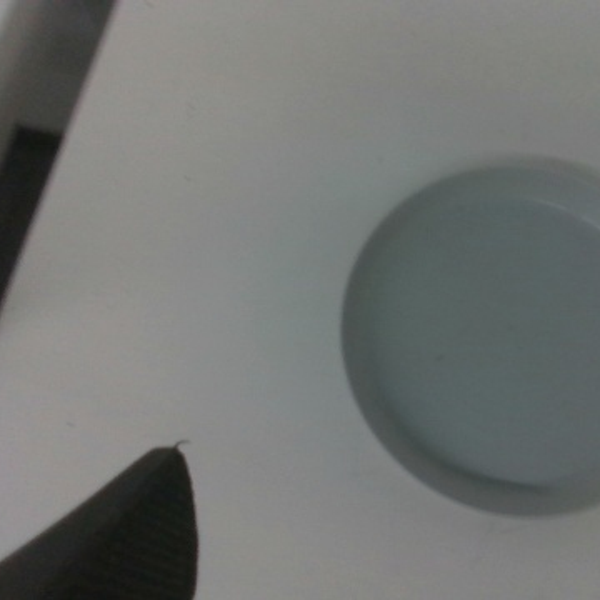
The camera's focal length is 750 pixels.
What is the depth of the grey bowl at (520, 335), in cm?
39.5
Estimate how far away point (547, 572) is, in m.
0.365
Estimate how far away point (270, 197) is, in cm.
40.7
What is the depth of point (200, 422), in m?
0.370
